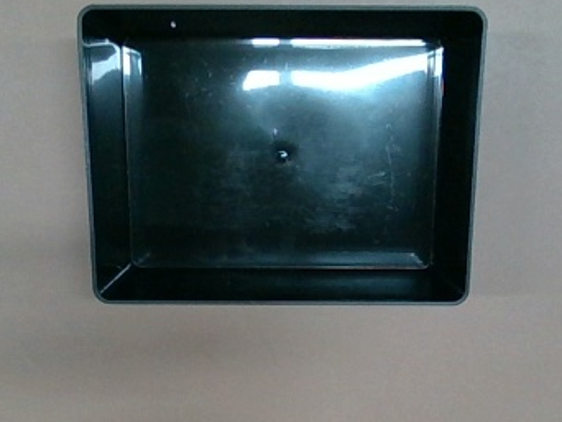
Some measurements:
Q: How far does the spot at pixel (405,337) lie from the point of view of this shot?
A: 25.4 inches
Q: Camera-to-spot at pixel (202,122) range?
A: 24.6 inches
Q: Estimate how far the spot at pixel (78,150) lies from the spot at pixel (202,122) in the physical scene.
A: 4.9 inches
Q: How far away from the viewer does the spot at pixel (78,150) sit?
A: 24.8 inches
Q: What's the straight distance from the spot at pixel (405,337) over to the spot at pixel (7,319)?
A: 16.2 inches
